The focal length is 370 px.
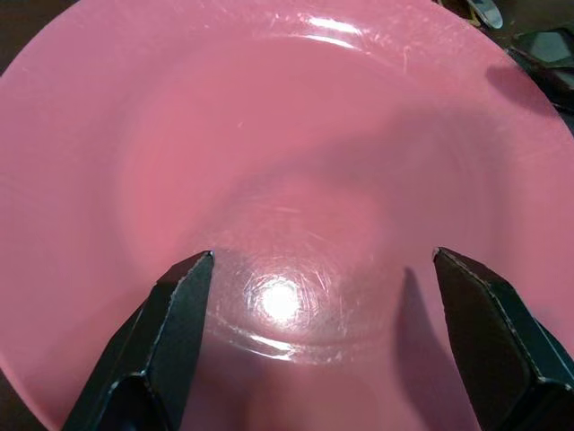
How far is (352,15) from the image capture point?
160 millimetres

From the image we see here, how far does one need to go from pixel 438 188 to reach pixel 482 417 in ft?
0.275

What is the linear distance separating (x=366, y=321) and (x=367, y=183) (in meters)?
0.049

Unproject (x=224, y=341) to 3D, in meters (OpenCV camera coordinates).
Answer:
(-0.018, 0.035, 0.101)

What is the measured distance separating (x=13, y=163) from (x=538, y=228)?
16.9 centimetres

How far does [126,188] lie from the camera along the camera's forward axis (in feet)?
0.369

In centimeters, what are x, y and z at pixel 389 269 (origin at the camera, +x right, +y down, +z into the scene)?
(3.2, 1.8, 11.9)

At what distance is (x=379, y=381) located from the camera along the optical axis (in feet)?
0.333

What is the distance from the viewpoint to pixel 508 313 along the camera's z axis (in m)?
0.075

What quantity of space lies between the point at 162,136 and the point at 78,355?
0.071 meters

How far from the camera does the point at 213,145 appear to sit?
12.6cm

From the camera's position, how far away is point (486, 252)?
128mm

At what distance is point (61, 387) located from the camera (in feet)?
0.267

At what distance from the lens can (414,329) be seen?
10.9 centimetres

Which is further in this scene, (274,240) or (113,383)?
(274,240)

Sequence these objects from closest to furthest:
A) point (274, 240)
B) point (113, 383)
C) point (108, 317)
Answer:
point (113, 383)
point (108, 317)
point (274, 240)

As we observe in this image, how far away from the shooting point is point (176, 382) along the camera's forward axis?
0.075 meters

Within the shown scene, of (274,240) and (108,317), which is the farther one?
(274,240)

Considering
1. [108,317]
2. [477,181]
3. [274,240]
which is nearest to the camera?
[108,317]

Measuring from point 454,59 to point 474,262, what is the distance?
109 mm

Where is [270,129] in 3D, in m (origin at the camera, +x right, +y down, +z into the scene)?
(-0.007, -0.031, 0.133)

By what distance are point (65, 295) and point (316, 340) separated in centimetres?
6.7

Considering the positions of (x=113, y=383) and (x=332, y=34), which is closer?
(x=113, y=383)
